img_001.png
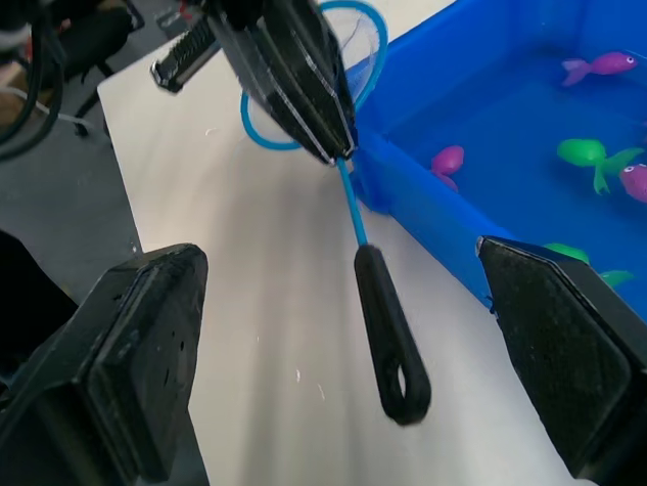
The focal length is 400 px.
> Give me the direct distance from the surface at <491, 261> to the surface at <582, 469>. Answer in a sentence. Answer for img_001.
A straight line from the surface at <491, 261> to the surface at <582, 469> would be 1.8 in long.
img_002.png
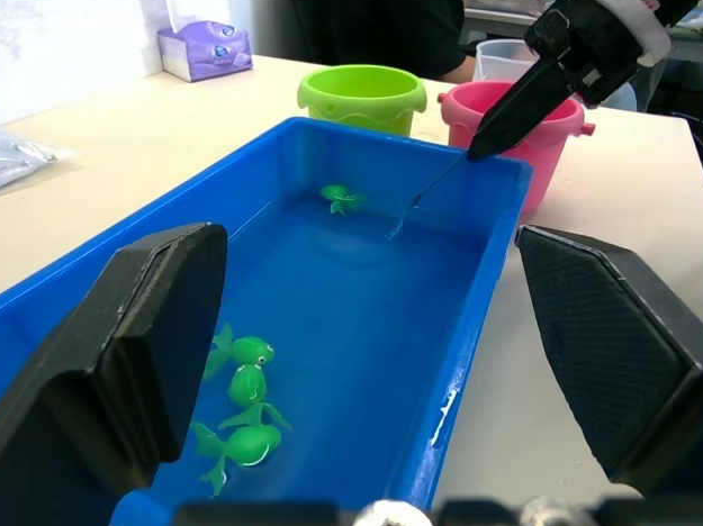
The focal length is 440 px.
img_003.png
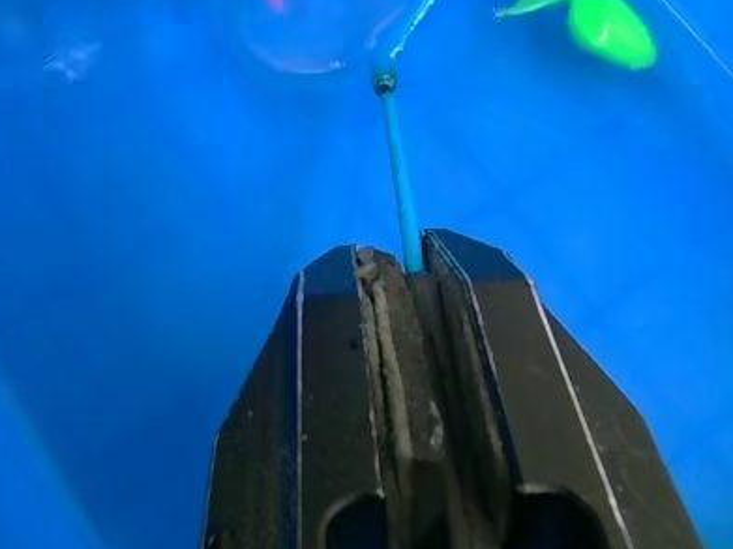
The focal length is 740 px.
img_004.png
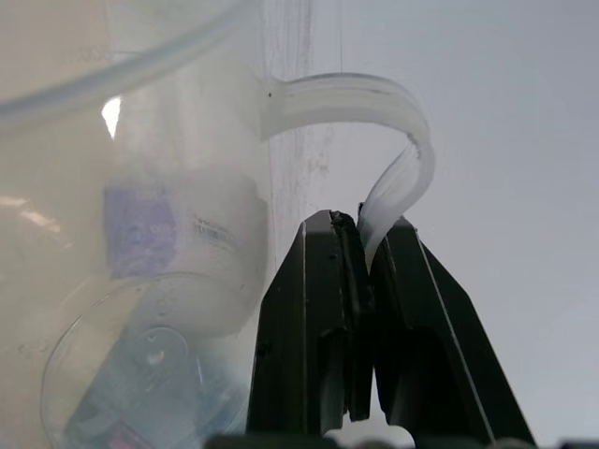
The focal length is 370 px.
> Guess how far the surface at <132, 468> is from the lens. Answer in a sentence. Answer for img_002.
Measured from the camera, the surface at <132, 468> is 2.5 in away.
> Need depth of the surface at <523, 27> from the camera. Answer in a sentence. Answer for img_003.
The camera sees the surface at <523, 27> at a depth of 7.4 in.
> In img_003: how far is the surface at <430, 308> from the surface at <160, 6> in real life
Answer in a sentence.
As the crow flies, the surface at <160, 6> to the surface at <430, 308> is 4.9 in.
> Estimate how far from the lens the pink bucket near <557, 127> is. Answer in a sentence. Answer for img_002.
In camera coordinates, the pink bucket near <557, 127> has a depth of 11.1 in.
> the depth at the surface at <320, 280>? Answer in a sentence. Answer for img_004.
The surface at <320, 280> lies at roughly 2.5 in from the camera.
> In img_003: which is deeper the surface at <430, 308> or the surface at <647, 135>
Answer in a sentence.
Looking at the surface at <430, 308> and the surface at <647, 135>, the one further back is the surface at <647, 135>.
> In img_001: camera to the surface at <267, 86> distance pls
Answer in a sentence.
The camera sees the surface at <267, 86> at a depth of 5.2 in.
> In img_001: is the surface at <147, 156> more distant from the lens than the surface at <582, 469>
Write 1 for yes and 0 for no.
1
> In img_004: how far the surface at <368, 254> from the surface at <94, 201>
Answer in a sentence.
The distance of the surface at <368, 254> from the surface at <94, 201> is about 4.2 in.
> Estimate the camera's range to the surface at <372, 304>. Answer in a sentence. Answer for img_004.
The z-distance from the camera to the surface at <372, 304> is 2.4 in.
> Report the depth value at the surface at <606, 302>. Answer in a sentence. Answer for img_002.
Measured from the camera, the surface at <606, 302> is 2.7 in away.
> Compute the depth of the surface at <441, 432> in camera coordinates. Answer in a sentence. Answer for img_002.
The distance between the camera and the surface at <441, 432> comes out to 5.9 in.
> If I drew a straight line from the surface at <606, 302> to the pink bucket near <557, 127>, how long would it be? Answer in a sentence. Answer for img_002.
A string stretched from the surface at <606, 302> to the pink bucket near <557, 127> would measure 9.9 in.
